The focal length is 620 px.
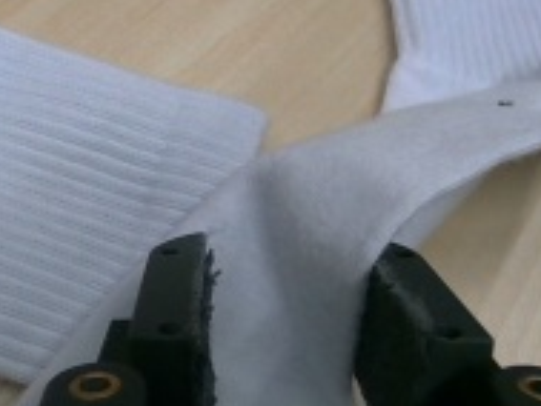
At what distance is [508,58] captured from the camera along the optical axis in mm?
173

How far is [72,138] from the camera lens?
138 mm

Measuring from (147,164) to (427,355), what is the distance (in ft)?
0.275

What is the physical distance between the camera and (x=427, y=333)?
7.5cm

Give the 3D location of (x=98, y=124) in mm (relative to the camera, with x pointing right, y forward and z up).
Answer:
(-39, 141, 18)

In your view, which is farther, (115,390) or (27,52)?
(27,52)

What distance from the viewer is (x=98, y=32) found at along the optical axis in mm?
154

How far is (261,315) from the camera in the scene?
0.340 ft

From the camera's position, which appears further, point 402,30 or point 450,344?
point 402,30

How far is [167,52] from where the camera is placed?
0.507 feet

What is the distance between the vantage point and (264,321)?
0.338 ft

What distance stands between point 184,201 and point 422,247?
0.053m

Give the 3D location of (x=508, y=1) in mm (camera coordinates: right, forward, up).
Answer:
(66, 184, 56)

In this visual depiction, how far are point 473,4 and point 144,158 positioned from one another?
10.5 centimetres

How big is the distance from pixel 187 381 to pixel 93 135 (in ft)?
0.268

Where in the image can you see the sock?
(419, 150)

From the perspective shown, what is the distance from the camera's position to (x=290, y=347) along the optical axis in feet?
0.333

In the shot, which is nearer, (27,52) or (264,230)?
(264,230)
